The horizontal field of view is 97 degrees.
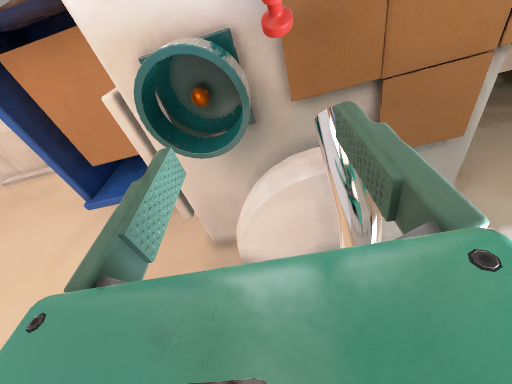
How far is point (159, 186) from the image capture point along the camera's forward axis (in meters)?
0.122

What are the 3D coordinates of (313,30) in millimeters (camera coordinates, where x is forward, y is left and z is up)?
(309, -78, 220)

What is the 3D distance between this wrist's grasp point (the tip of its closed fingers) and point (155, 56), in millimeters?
222

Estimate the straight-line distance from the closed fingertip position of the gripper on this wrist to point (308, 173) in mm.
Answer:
200

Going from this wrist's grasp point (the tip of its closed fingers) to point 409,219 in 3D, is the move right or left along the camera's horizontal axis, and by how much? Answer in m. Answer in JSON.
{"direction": "right", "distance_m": 0.054}

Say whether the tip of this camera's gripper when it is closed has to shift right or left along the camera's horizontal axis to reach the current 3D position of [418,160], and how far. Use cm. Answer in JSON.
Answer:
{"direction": "right", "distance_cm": 5.7}

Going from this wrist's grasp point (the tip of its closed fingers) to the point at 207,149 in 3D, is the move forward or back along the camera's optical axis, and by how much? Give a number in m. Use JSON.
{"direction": "forward", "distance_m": 0.229}

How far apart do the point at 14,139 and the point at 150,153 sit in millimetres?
1481

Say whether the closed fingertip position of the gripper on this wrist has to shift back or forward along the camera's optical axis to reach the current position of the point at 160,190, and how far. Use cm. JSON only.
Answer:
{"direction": "back", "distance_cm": 2.1}

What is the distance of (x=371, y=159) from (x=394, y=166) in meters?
0.012

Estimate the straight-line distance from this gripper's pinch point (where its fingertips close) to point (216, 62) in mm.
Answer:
193

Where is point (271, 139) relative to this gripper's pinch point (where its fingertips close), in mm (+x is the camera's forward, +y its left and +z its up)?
(295, -32, 70)

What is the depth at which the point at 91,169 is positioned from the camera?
813mm

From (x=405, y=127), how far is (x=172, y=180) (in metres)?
0.428

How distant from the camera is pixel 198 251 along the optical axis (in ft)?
2.140

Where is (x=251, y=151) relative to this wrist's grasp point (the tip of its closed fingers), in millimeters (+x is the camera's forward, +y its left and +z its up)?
(311, 7, 50)

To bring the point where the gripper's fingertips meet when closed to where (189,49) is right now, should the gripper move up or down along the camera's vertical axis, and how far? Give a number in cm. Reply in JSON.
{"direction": "up", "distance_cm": 13.8}

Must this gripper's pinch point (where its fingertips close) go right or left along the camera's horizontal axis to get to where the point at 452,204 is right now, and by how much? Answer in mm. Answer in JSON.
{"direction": "right", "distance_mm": 55}

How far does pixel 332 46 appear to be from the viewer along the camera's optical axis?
32.2 centimetres

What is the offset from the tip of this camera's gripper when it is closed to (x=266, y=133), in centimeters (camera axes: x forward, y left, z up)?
(28.6, -2.2, 7.9)
